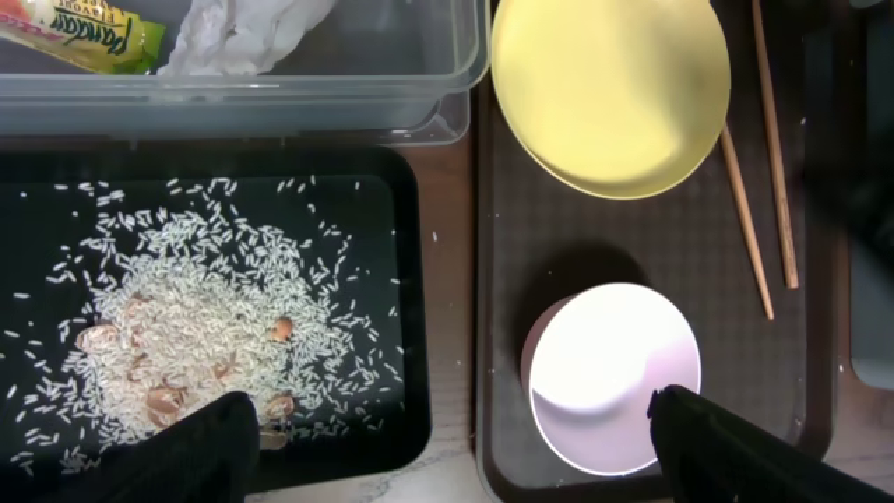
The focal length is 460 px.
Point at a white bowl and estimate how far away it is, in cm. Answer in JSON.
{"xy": [609, 344], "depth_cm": 32.4}
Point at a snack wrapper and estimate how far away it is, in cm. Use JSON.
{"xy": [85, 32], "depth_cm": 24.4}
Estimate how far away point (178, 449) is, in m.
0.073
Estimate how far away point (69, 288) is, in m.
0.255
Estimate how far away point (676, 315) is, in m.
0.289
